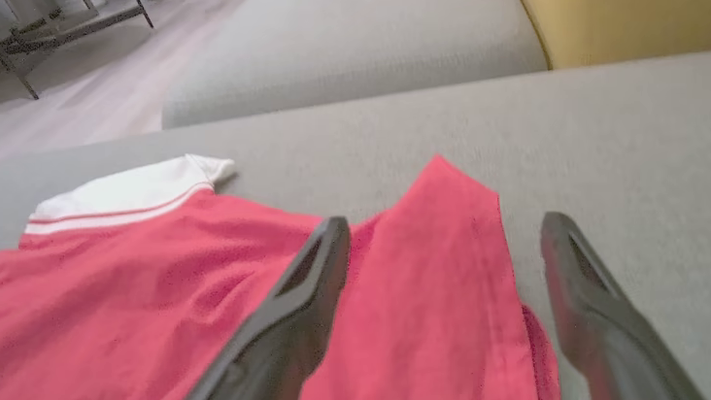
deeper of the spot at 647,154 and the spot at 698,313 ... The spot at 647,154.
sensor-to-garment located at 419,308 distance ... 9 in.
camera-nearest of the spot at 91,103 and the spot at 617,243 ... The spot at 617,243.
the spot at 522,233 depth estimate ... 10 in.
